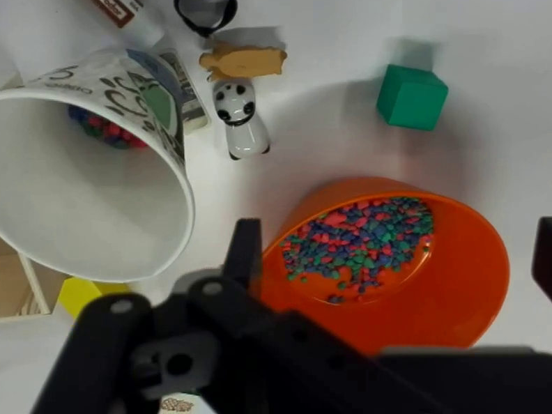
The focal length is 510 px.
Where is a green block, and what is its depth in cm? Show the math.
Location: (415, 90)
Edges: (380, 92), (442, 103)
Size in pixels = √((442 - 380)² + (103 - 92)²) = 63 px
Actual size ≈ 3.9 cm
Distance from the camera = focal length · actual size / size in pixels = 510 · 3.9 / 63 = 31.6 cm
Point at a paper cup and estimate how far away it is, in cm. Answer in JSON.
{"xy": [86, 202], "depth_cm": 26.0}
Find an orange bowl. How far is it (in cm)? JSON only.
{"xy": [433, 307], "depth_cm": 39.6}
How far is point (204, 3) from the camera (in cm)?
28.3
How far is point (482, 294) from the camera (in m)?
0.365
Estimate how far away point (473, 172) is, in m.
0.375
